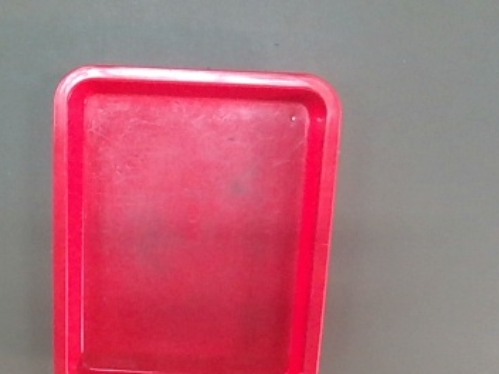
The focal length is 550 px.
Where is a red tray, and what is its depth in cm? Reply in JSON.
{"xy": [196, 174], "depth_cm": 54.3}
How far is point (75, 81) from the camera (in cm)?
50.5
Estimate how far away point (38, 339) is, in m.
0.579
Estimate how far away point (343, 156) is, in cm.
53.7
